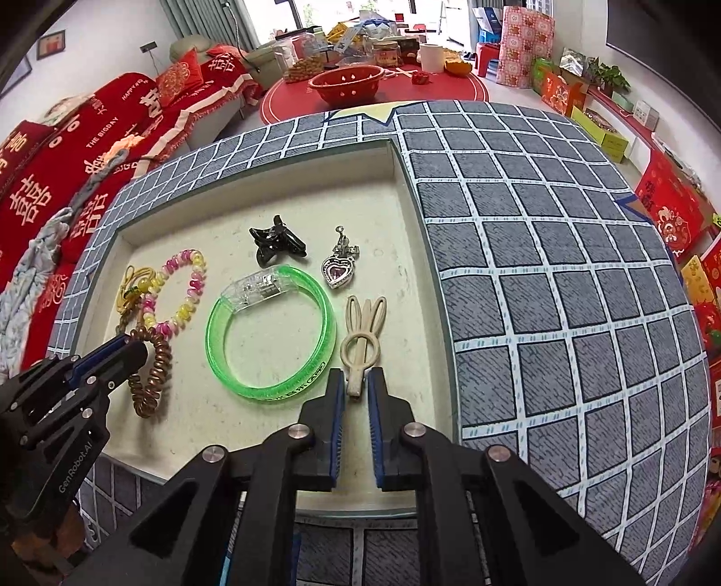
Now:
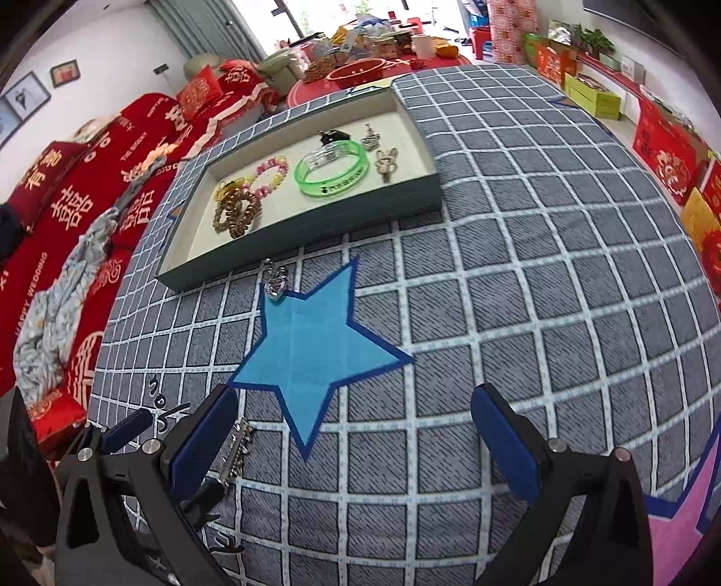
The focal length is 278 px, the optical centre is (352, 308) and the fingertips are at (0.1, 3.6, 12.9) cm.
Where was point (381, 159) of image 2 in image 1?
[354, 335]
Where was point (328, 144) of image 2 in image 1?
[265, 267]
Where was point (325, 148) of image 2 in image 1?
[260, 274]
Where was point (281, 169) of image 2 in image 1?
[192, 288]
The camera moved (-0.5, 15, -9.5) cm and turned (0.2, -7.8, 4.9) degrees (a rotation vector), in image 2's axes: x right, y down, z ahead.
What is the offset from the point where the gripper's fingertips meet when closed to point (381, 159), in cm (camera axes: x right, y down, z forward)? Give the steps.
In image 1: (354, 335)
Lens distortion: too large to triangulate
Depth ≈ 23.5 cm
Right of the camera ≈ 2.7 cm
Down from the camera ≈ -14.0 cm
From the fingertips = (right, down, depth) - fingertips = (2.7, -14.0, 23.5) - (0.1, 3.6, 12.9) = (2.6, -17.6, 10.6) cm
Between the fingers? no
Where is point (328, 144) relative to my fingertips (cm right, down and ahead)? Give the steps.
In image 1: (265, 267)
Lens distortion: too large to triangulate
Depth ≈ 25.6 cm
Right of the camera ≈ -2.6 cm
Down from the camera ≈ -17.2 cm
From the fingertips = (right, down, depth) - fingertips = (-2.6, -17.2, 25.6) - (0.1, 3.6, 12.9) = (-2.7, -20.8, 12.7) cm
Between the fingers? no
